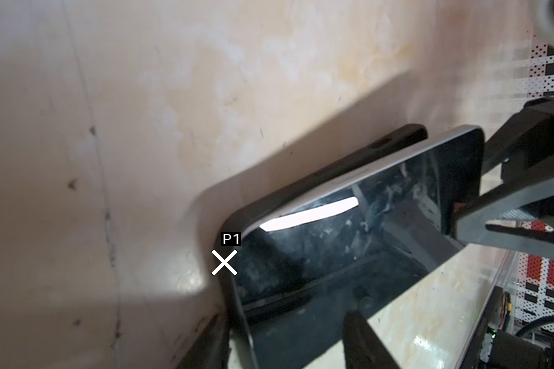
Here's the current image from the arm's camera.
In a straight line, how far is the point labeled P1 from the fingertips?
About 3.2 cm from the point labeled P1.
